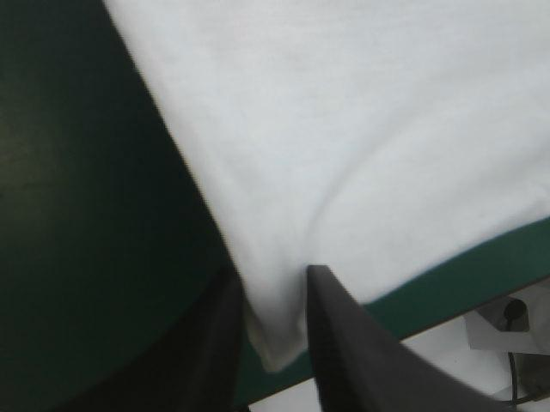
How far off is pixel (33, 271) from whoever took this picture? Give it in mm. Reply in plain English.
The camera sees pixel (33, 271) at a depth of 156 mm.
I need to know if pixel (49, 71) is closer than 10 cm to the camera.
No
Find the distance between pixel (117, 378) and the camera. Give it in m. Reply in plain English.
The depth of pixel (117, 378) is 0.068 m.
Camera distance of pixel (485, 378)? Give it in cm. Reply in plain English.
The z-distance from the camera to pixel (485, 378) is 45.8 cm.
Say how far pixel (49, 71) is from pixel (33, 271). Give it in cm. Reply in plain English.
The vector from pixel (49, 71) to pixel (33, 271) has a length of 7.2 cm.
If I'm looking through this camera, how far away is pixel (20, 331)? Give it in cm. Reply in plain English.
The camera is separated from pixel (20, 331) by 16.2 cm.
